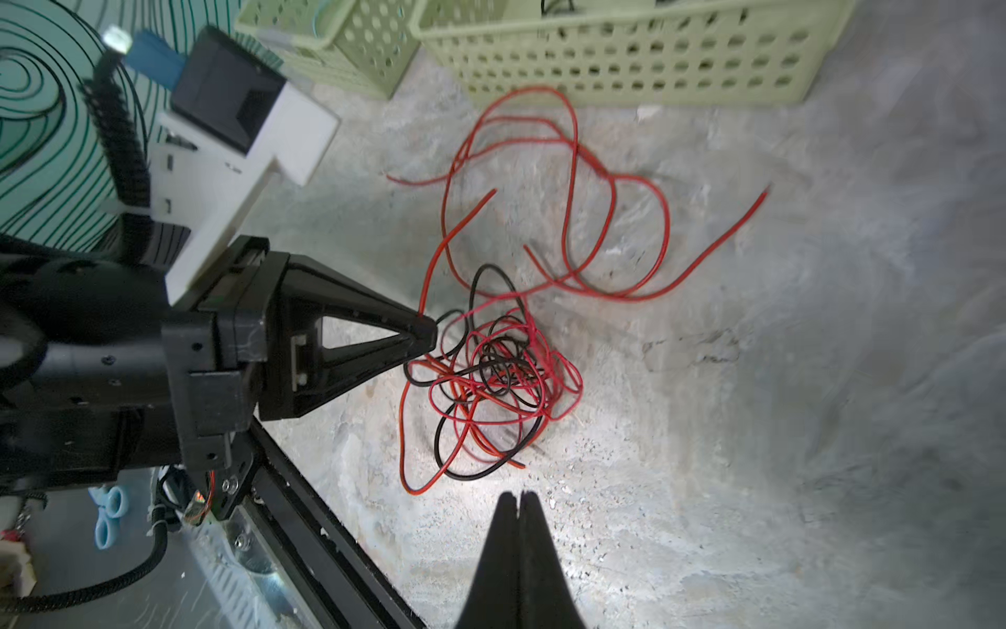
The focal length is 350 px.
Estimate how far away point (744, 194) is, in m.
0.245
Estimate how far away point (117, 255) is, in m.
0.142
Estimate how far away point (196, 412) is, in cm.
13.0
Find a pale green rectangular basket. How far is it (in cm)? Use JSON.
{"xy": [700, 51], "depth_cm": 21.9}
